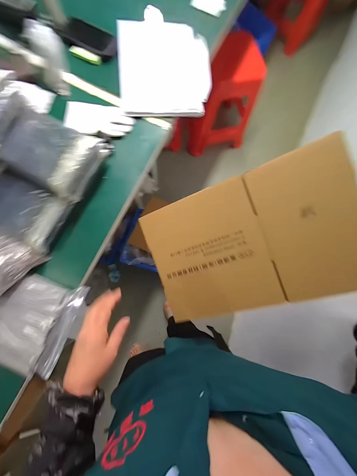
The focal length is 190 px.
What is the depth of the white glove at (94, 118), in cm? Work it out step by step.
Edges: (64, 114), (134, 125)
Actual size ≈ 19.1 cm
Size in pixels = sqrt((134 - 64)^2 + (125 - 114)^2) = 71 px
Distance = focal length * actual size / size in pixels = 190 * 19.1 / 71 = 51.1 cm
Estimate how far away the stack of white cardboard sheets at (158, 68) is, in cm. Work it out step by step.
Edges: (154, 7), (154, 117)
Actual size ≈ 32.1 cm
Size in pixels = 117 - 7 = 110 px
Distance = focal length * actual size / size in pixels = 190 * 32.1 / 110 = 55.4 cm
